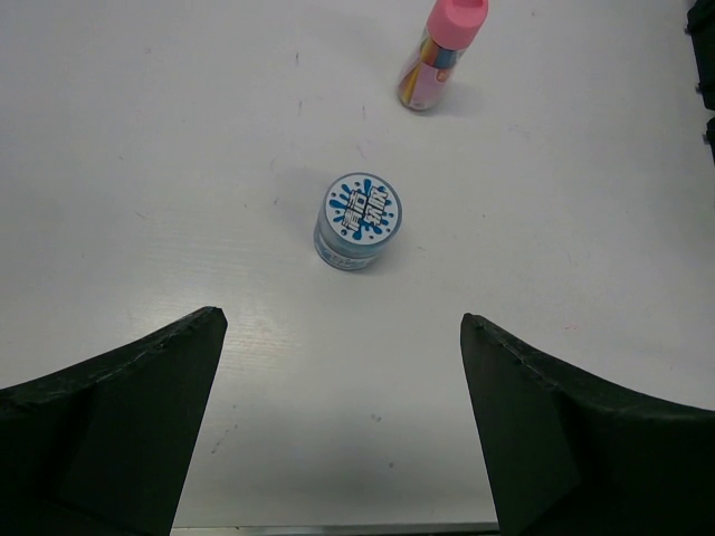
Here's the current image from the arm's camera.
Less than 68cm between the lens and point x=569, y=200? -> Yes
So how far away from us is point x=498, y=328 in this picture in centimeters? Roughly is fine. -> 12
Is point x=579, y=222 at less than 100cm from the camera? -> Yes
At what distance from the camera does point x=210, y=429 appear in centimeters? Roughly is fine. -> 35
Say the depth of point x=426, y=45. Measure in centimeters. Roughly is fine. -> 38
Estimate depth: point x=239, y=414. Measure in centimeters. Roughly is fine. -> 35
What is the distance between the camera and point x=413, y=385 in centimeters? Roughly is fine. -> 39
